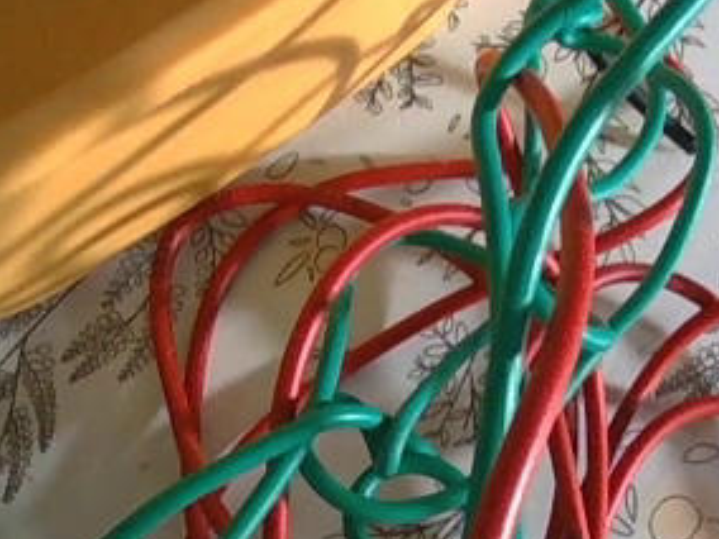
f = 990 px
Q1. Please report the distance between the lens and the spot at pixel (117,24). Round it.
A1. 18 cm

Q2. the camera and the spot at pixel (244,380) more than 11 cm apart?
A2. yes

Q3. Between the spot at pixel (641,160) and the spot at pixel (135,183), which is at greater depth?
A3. the spot at pixel (641,160)

